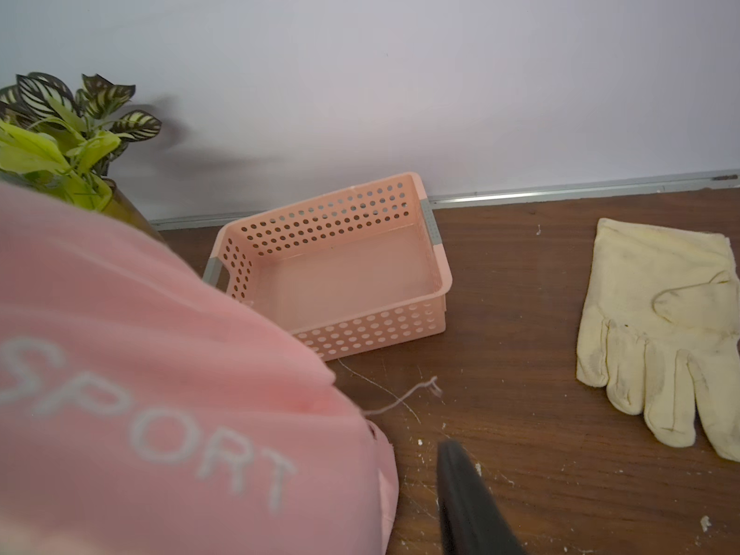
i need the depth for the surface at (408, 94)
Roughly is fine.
Estimated at 41 cm.
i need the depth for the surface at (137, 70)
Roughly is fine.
Estimated at 45 cm.
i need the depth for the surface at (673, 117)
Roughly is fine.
Estimated at 36 cm.
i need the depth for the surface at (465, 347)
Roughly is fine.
Estimated at 35 cm.
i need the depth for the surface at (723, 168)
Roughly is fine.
Estimated at 39 cm.
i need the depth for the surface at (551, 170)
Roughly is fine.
Estimated at 44 cm.
